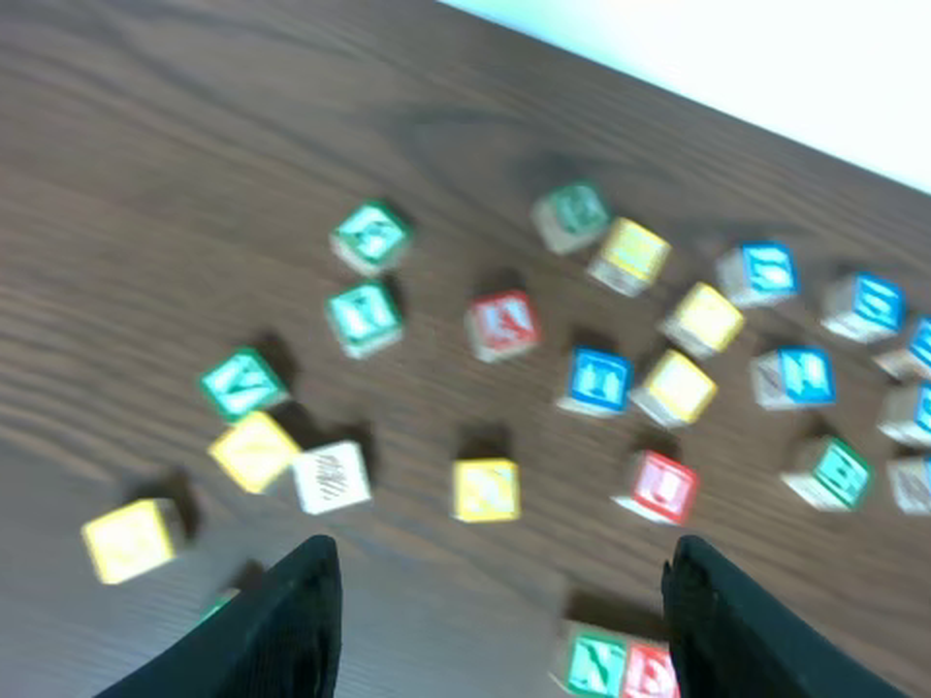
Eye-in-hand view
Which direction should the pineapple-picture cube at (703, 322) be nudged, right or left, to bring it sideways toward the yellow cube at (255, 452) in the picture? left
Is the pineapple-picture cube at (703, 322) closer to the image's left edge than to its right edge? no
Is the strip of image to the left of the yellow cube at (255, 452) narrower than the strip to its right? yes
